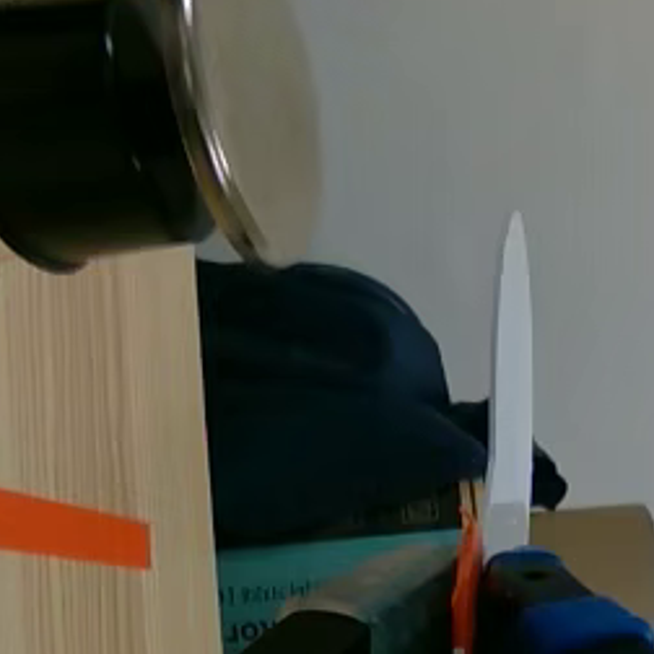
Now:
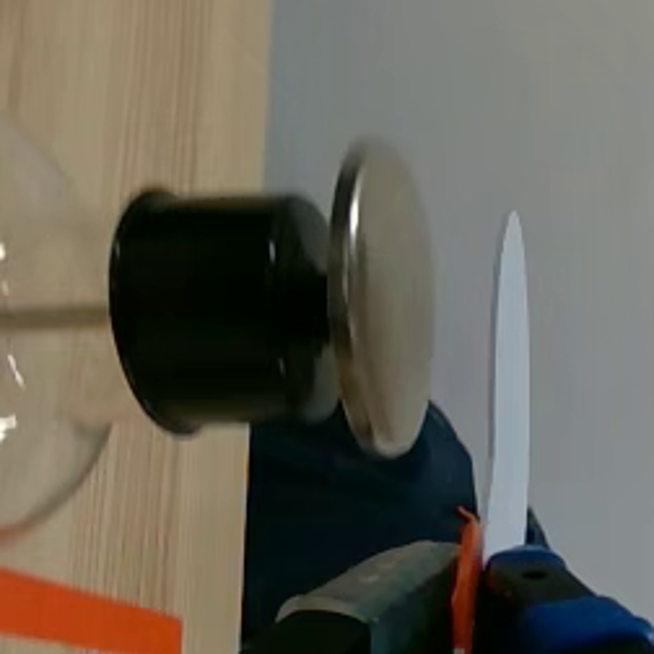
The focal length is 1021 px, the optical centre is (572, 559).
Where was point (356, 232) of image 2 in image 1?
[191, 3]
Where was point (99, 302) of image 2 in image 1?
out of view
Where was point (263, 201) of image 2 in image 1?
out of view
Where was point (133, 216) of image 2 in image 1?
out of view
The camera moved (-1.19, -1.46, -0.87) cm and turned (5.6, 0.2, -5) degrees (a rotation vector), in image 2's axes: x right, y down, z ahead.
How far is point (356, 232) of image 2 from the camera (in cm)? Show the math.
Match in image 1: (191, 3)
Lens distortion: too large to triangulate
Depth ≈ 13.6 cm
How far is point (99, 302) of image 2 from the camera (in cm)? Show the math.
Match in image 1: out of view, so can't triangulate
Depth ≈ 15.6 cm
